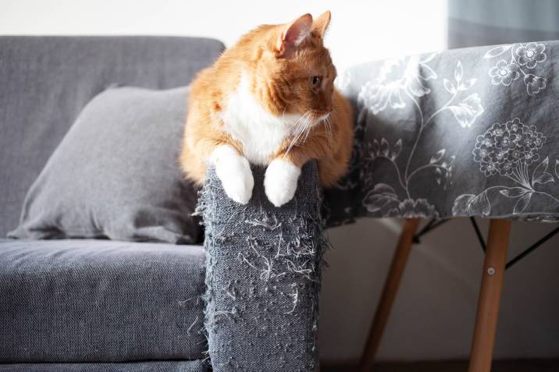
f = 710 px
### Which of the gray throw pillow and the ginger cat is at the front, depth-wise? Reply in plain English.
Comparing how far the gray throw pillow and the ginger cat are from the camera, the nearer is the ginger cat.

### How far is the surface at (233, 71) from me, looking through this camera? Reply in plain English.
The range from the camera to the surface at (233, 71) is 1.073 m.

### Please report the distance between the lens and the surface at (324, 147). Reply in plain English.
The distance between the lens and the surface at (324, 147) is 1.082 m.

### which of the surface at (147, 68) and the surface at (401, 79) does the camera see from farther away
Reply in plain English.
Comparing the surface at (147, 68) with the surface at (401, 79), the object at greater depth is the surface at (147, 68).

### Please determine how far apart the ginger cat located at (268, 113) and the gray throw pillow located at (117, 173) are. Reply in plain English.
In the real scene, the ginger cat located at (268, 113) and the gray throw pillow located at (117, 173) are separated by 0.337 m, point to point.

